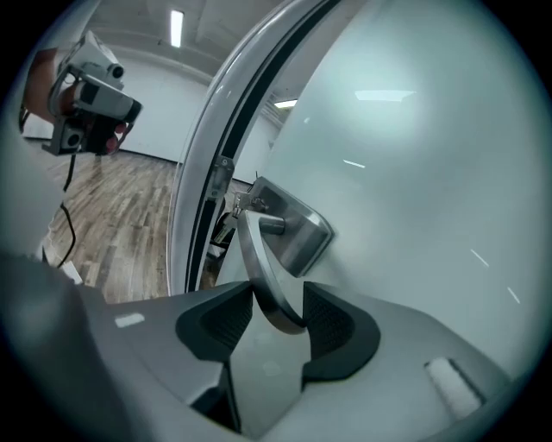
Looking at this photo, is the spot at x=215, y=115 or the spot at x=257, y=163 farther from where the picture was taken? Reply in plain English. The spot at x=257, y=163, it's more distant.
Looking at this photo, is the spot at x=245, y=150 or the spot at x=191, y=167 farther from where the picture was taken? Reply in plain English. The spot at x=245, y=150, it's more distant.
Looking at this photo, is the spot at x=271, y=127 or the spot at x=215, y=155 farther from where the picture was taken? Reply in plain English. The spot at x=271, y=127, it's more distant.
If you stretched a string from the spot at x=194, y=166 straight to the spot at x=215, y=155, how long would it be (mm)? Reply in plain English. Best guess: 34 mm.
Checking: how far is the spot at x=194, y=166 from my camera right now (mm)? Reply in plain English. It's about 166 mm away.
